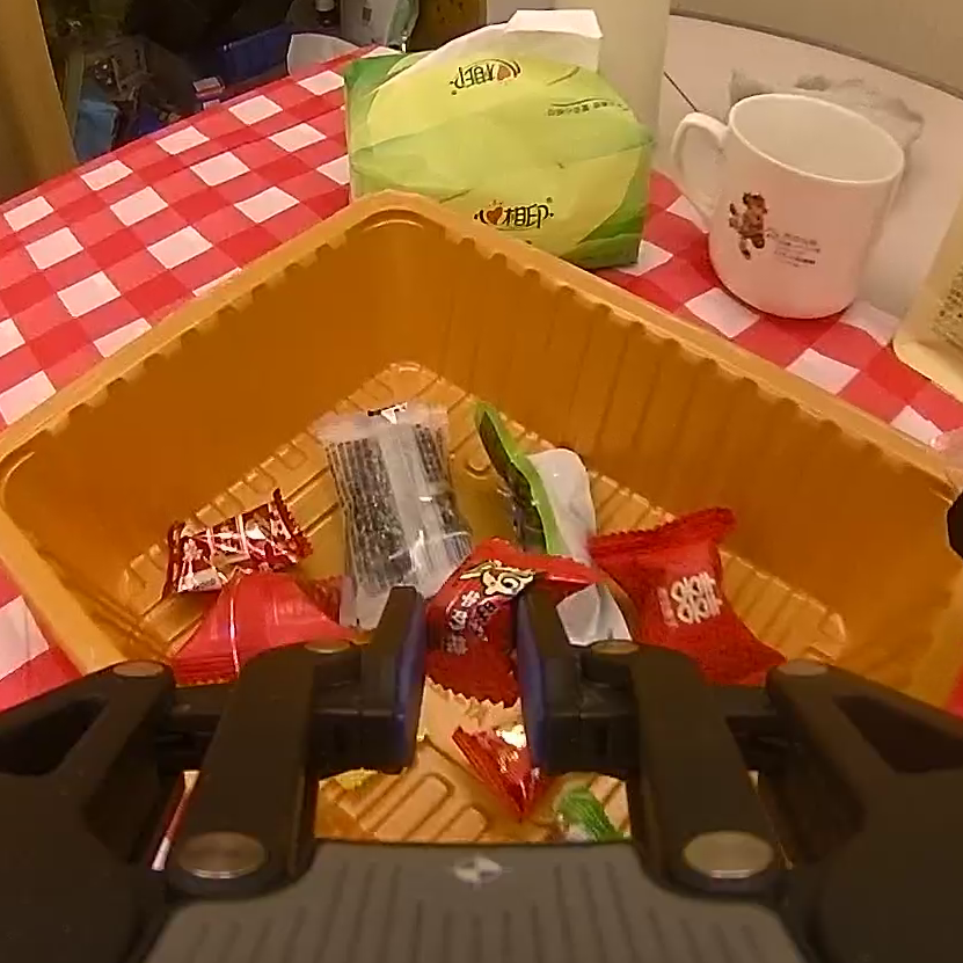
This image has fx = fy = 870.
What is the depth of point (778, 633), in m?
0.28
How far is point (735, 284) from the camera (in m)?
0.39
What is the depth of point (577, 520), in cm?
29.5
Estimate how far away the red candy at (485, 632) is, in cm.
15.6
